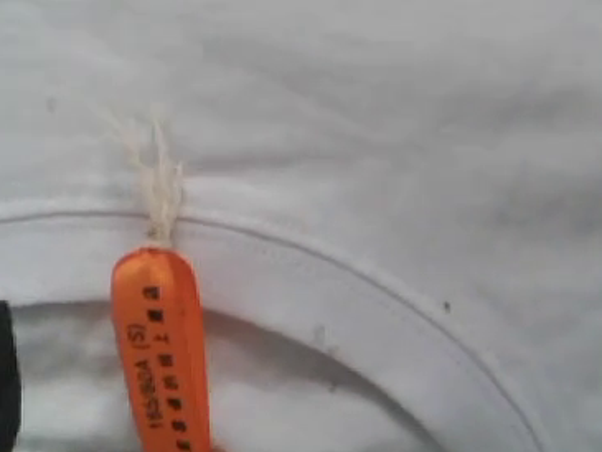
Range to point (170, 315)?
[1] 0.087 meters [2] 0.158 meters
[2] 0.158 meters
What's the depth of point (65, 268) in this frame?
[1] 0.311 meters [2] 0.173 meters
[2] 0.173 meters
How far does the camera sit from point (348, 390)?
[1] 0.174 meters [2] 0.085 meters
[1] 0.174 meters
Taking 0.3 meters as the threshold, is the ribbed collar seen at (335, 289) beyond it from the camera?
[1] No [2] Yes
[1] No
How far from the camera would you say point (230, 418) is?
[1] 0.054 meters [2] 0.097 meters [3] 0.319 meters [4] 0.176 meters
[4] 0.176 meters
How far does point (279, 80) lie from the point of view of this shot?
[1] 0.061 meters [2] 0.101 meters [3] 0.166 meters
[3] 0.166 meters
